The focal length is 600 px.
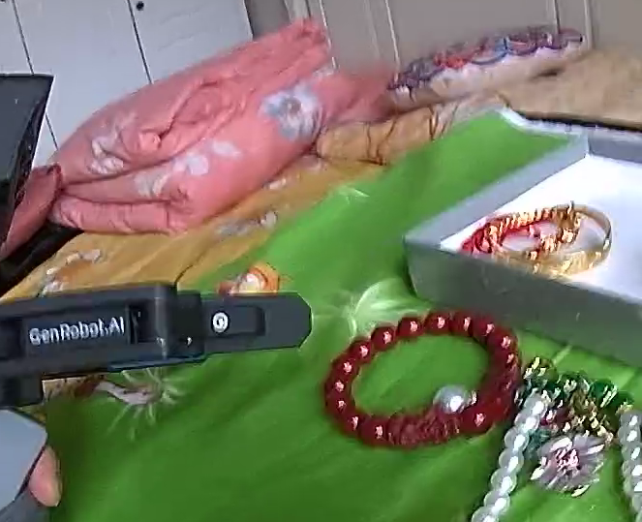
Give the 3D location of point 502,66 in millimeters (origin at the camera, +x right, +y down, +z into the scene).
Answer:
(273, -332, 923)

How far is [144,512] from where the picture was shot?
21.2 cm

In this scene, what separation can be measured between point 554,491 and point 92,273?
41.22 inches

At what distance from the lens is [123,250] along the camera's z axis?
1.12 meters

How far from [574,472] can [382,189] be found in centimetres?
30.6

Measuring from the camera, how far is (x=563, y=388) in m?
0.18

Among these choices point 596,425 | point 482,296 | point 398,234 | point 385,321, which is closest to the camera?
point 596,425

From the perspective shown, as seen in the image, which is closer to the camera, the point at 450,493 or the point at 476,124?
the point at 450,493

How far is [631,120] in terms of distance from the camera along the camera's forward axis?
0.85m

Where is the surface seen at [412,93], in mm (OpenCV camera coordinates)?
(145, -301, 1032)

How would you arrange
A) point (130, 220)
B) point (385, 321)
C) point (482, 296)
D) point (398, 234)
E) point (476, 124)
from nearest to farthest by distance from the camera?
point (482, 296), point (385, 321), point (398, 234), point (476, 124), point (130, 220)

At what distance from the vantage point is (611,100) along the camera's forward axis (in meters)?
0.87

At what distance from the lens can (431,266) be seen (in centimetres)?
26.1

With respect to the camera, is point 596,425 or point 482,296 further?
point 482,296

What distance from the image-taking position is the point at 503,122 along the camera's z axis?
0.51 metres

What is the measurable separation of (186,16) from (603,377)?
7.407ft

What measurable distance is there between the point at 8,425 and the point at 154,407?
0.374ft

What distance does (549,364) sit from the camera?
21.0cm

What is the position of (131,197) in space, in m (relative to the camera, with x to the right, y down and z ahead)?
(-0.375, -0.139, 1.136)

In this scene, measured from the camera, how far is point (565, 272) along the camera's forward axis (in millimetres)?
260

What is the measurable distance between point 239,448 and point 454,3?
136.0 centimetres

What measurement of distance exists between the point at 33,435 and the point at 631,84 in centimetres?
101.8
